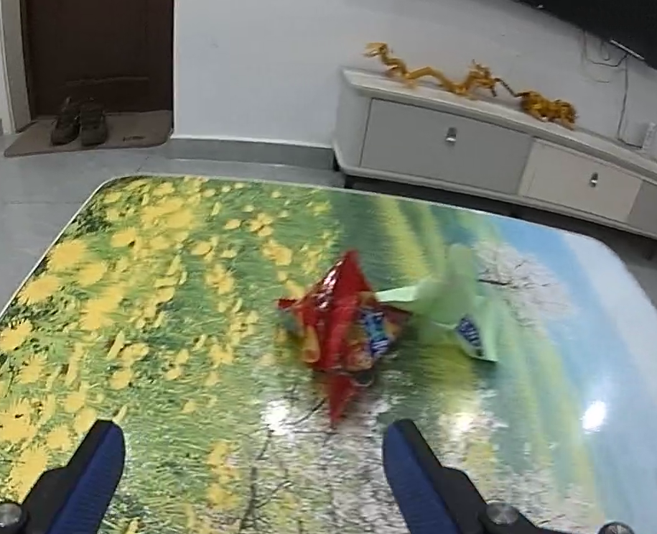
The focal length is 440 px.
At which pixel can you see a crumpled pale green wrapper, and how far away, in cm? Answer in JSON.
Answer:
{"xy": [459, 308], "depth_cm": 25.0}

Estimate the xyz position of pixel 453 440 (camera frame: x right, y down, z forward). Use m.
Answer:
(0.070, 0.091, 0.219)

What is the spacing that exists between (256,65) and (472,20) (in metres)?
0.797

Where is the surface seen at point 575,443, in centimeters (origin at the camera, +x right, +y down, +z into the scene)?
(15.9, 10.3, 22.8)

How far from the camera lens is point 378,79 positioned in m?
1.339

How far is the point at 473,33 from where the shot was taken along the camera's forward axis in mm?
1385

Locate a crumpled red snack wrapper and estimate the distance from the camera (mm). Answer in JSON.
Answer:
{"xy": [342, 330], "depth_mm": 224}

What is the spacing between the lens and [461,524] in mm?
67

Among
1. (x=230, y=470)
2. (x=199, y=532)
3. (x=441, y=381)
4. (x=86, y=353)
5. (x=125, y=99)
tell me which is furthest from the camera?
(x=125, y=99)

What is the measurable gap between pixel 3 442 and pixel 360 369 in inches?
7.71

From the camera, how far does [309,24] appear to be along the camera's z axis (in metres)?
1.352

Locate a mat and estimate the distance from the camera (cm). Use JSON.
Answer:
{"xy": [140, 131], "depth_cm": 178.7}

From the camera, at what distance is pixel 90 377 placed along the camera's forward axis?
8.30 inches

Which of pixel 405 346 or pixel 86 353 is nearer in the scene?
pixel 86 353

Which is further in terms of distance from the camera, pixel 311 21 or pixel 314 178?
pixel 314 178

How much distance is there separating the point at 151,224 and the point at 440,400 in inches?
10.26

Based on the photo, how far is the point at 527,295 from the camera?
347mm

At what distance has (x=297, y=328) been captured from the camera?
0.852 ft

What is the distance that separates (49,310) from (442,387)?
0.255m

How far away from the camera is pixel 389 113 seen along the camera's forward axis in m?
1.261

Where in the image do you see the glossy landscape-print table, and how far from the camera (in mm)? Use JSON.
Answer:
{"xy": [131, 328], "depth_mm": 247}

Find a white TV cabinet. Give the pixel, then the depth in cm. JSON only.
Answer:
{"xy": [520, 146], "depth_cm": 135.3}
